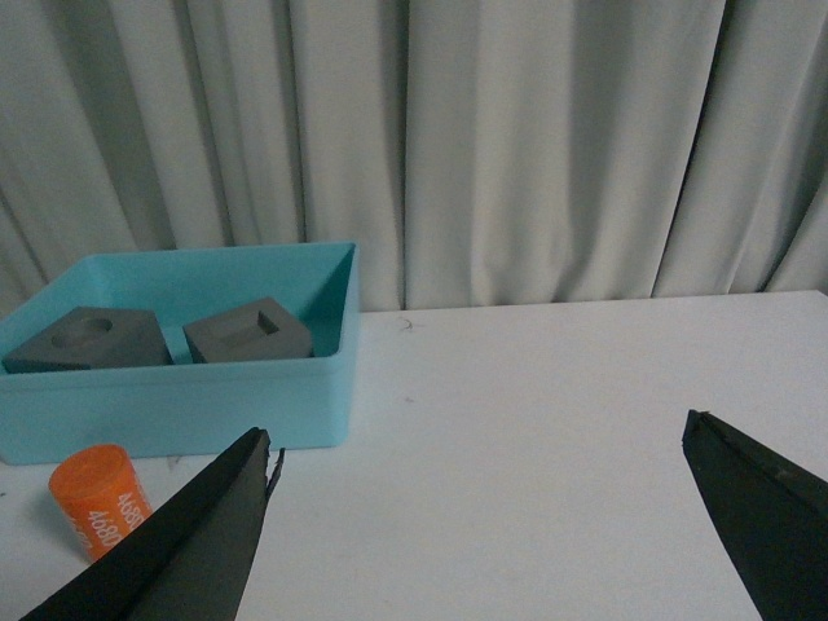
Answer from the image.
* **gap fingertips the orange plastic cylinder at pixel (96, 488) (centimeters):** 31.6
